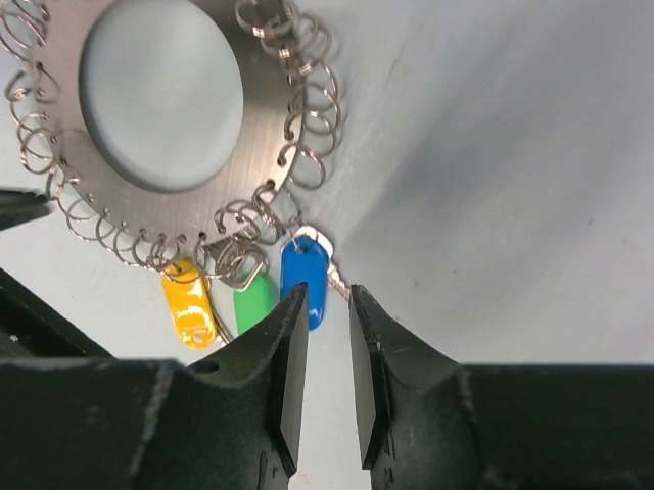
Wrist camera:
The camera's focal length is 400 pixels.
Question: If the blue-tagged key at column 305, row 259 is dragged toward the yellow tag at column 189, row 303, which side of the blue-tagged key at column 305, row 259 trails, left or right?
A. left
B. right
Answer: B

Question: To shift a zoomed-in viewing window from the blue-tagged key at column 305, row 259 over to the yellow tag at column 189, row 303, would the window move left or right?
A. right
B. left
Answer: B

